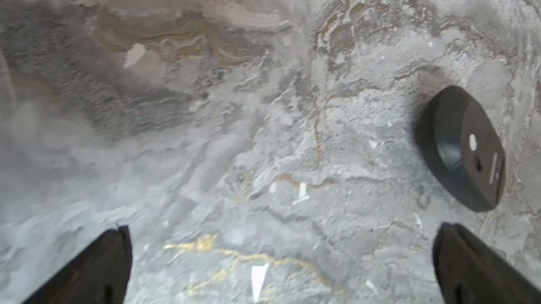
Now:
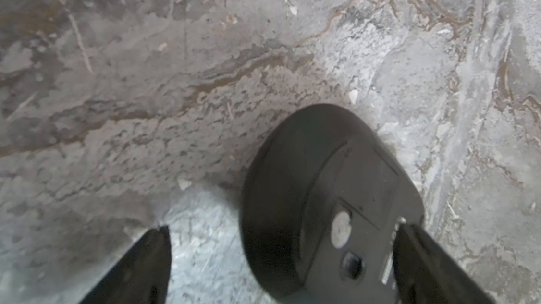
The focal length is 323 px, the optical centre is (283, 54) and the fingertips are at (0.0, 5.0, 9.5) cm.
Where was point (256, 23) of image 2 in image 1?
[416, 49]
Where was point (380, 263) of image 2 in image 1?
[488, 170]
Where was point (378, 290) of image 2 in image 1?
[488, 182]
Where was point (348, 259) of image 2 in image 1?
[475, 159]
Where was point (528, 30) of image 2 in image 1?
out of view
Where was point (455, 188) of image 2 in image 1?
[516, 161]
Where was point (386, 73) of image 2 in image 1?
[473, 81]
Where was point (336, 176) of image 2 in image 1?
[468, 116]
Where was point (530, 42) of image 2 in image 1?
out of view
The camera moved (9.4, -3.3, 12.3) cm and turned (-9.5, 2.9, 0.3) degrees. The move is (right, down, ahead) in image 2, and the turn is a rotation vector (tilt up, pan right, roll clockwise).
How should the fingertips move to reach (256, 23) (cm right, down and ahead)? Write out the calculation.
In image 1: (416, 49)
Lens distortion: small
Without the rotation = (416, 49) rotated by (9.5, -2.9, -0.3) degrees = (399, -5)
Disparity in x = 399 - 256 = 143 px
Pixels from centre = 399 - 283 = 116 px
Depth = (focal length · move right - pixels from centre · move ahead) / disparity = (323 · 9.4 - 116 · 12.3) / 143 = (3036.2 - 1426.8) / 143 = 1609.4 / 143 = 11.3 cm
Right of the camera = (x - centre x) · depth / focal length = (256 - 283) · 11.3 / 323 = -0.9 cm
Down from the camera = (y - centre y) · depth / focal length = (23 - 54) · 11.3 / 323 = -1.1 cm
Offset = (right, down, depth) - fingertips = (-0.9, -1.1, 11.3) - (0.0, 5.0, 9.5) = (-0.9, -6.1, 1.8) cm
If I closed now, would that point be between the fingertips? no
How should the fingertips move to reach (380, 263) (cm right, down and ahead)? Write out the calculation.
In image 1: (488, 170)
Lens distortion: small
Without the rotation = (488, 170) rotated by (9.5, -2.9, -0.3) degrees = (458, 109)
Disparity in y = 109 - 263 = -154 px
Pixels from centre = 109 - 54 = 55 px
Depth = (focal length · move down - pixels from centre · move ahead) / disparity = (323 · (-3.3) - 55 · 12.3) / (-154) = (-1065.9 - 676.5) / (-154) = -1742.4 / (-154) = 11.3 cm
Right of the camera ≈ 3.4 cm
Down from the camera ≈ 6.8 cm
Offset = (right, down, depth) - fingertips = (3.4, 6.8, 11.3) - (0.0, 5.0, 9.5) = (3.4, 1.8, 1.8) cm
If I closed now, would that point be between the fingertips? no
